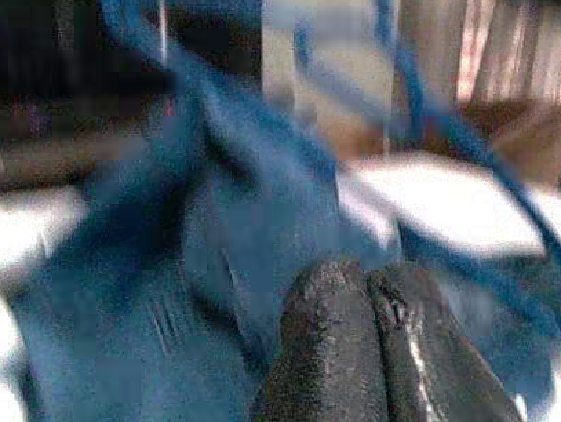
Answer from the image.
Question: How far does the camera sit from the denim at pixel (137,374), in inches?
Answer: approx. 8.3 inches

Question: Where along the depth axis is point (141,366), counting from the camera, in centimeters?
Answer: approx. 21.7 centimeters

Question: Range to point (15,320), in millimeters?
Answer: approx. 239 millimeters

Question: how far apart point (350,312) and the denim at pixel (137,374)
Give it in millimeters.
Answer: approx. 162 millimeters

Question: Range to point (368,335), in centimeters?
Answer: approx. 6.8 centimeters

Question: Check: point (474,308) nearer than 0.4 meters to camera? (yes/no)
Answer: yes

